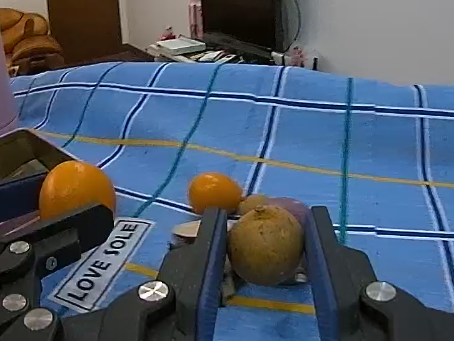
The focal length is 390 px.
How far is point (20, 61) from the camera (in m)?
2.964
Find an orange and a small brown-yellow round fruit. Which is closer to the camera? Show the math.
Orange: pixel (71, 186), depth: about 14.7 cm
Small brown-yellow round fruit: pixel (266, 239), depth: about 11.4 cm
Comparison: 11.4 < 14.7
Closer to the camera: small brown-yellow round fruit
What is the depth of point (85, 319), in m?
0.072
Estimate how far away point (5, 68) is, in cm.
44.2
